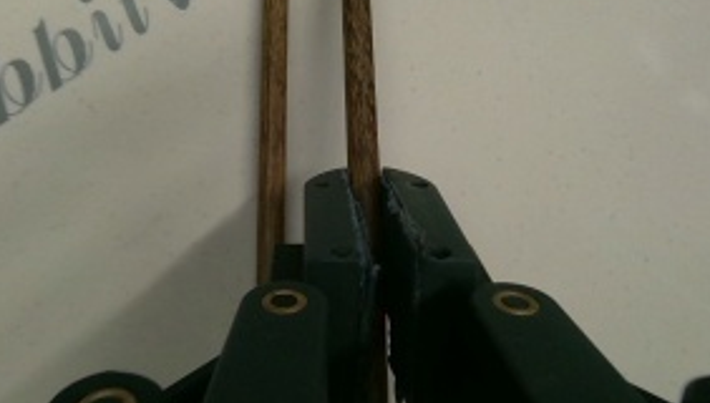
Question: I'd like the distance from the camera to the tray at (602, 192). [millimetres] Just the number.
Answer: 148

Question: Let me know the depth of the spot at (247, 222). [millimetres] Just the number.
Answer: 122

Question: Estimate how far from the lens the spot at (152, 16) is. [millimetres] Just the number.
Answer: 133

